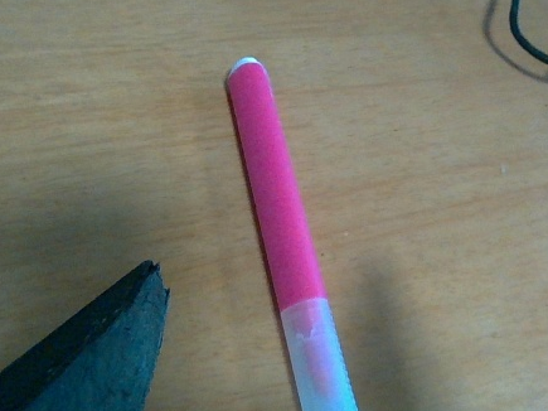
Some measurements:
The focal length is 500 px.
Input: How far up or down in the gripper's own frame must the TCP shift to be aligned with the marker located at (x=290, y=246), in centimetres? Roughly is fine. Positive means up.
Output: -3
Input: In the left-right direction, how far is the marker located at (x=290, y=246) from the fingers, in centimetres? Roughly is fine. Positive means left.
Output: +2
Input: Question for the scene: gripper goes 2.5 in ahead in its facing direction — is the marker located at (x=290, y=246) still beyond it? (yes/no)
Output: No
